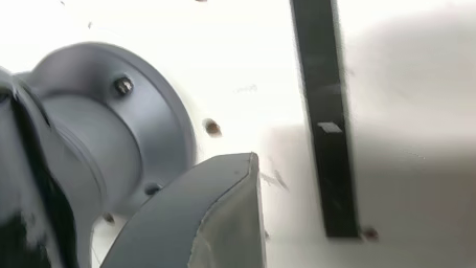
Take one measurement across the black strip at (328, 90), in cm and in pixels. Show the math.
Physical span ≈ 1.9 cm
Edge pixels: (304, 94), (344, 88)
Span in pixels = √((344 - 304)² + (94 - 88)²) = 40 px
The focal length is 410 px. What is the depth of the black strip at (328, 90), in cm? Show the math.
Distance from the camera = focal length × physical span / span in pixels = 410 × 1.9 / 40 = 19.5 cm
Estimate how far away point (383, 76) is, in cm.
18.2
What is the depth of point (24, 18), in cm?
22.1
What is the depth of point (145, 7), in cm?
19.8
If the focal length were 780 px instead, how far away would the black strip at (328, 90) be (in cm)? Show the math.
Distance from the camera = focal length × physical span / span in pixels = 780 × 1.9 / 40 = 37.0 cm
